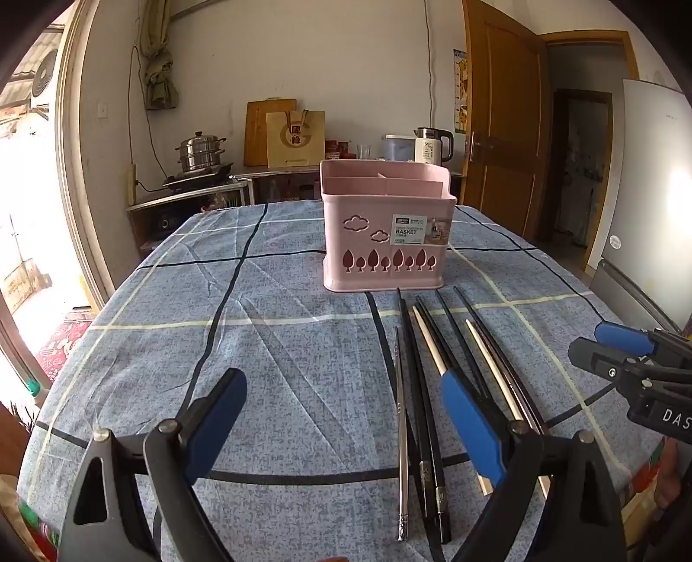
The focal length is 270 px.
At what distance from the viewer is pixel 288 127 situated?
45.45 inches

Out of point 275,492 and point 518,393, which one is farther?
point 518,393

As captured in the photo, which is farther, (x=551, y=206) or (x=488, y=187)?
(x=551, y=206)

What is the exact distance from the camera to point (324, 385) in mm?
193

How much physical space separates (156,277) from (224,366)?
0.238m

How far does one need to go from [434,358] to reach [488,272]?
0.199 metres

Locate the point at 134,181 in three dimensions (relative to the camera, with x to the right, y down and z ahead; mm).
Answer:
(-1114, -622, 1004)

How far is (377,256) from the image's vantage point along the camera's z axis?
287 millimetres

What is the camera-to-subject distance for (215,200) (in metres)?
1.215

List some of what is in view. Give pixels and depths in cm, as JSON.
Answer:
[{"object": "pink utensil basket", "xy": [385, 225], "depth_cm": 26.5}, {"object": "steel steamer pot", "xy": [201, 151], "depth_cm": 110.6}, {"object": "wooden door", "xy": [504, 117], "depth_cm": 105.7}, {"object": "table", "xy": [216, 329], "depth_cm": 24.1}]

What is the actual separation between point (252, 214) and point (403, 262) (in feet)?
1.341

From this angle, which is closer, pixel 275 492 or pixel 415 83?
pixel 275 492

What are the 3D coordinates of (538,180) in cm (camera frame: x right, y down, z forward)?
(136.3, -81.3, 134.2)

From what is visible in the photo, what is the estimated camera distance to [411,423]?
0.164 metres

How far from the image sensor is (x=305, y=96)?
127.5 centimetres

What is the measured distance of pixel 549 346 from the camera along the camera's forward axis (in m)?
0.212

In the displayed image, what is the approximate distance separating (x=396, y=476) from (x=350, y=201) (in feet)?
0.767

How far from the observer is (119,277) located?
3.363 feet
